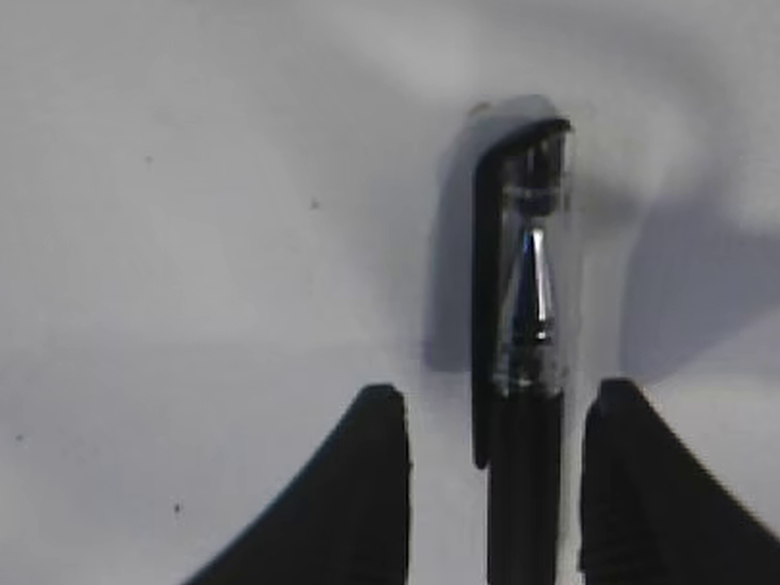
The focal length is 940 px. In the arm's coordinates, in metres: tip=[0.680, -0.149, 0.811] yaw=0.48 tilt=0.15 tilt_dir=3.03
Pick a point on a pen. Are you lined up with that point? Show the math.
Pen: at (524, 422)
Going straight down, the gripper lands at: (493, 374)
Gap right in the picture ≈ 0.004 m
Gap up in the picture ≈ -0.007 m
Picture right, in the arm's axes = (cos(yaw), sin(yaw)) = (cos(0.48), sin(0.48)) = (0.887, 0.462)
Picture up, in the arm's axes = (-sin(yaw), cos(yaw)) = (-0.462, 0.887)
Move = gap right · picture right + gap up · picture up = 0.004 · (0.887, 0.462) + (-0.007) · (-0.462, 0.887) = (0.007, -0.004) m
Goal = tip + move = (0.680, -0.149) + (0.007, -0.004) = (0.687, -0.153) m
Length of the move = √(0.007² + (-0.004)²) = 0.008 m
Lined up (within 0.02 m)? 0.008 < 0.02, so yes
